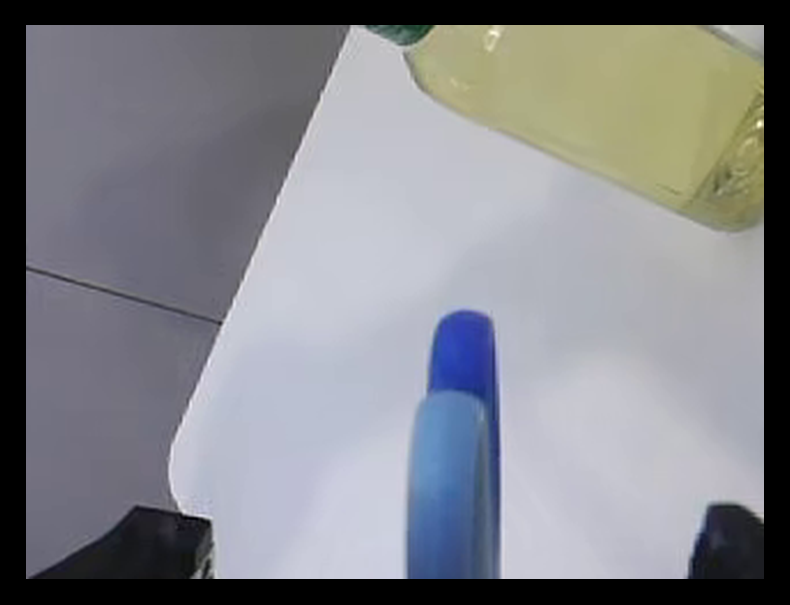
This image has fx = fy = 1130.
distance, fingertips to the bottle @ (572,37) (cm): 25.2
